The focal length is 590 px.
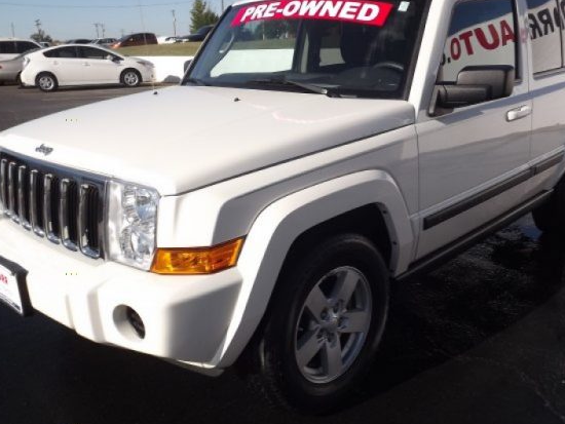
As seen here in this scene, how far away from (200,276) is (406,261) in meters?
1.27

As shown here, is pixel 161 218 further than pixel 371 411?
No

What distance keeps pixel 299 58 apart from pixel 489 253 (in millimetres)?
2292

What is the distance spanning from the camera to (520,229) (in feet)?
17.4

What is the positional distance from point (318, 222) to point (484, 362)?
141cm

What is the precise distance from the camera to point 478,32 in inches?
133

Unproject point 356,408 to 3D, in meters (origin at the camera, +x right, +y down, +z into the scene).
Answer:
(0.35, 0.93, 2.78)

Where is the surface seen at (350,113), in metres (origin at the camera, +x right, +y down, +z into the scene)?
(0.32, -0.46, 2.73)

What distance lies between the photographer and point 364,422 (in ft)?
8.76

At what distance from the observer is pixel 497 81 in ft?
9.36

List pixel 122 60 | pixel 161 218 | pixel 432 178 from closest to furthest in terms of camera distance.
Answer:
pixel 161 218
pixel 432 178
pixel 122 60

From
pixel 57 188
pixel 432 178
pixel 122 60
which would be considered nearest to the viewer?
pixel 57 188

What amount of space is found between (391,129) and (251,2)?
178 centimetres

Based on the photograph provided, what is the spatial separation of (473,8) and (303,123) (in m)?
1.43

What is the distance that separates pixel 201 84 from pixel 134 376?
1.90m

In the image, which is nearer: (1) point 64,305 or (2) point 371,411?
(1) point 64,305

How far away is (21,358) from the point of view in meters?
3.19

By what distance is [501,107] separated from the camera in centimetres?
349

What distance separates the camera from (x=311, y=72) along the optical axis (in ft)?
11.0

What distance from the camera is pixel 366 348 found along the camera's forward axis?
9.51 ft

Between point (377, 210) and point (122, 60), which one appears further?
point (122, 60)

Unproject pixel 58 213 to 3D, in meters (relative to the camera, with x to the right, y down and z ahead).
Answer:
(-0.99, 0.00, 2.55)

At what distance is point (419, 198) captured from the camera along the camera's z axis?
296 centimetres
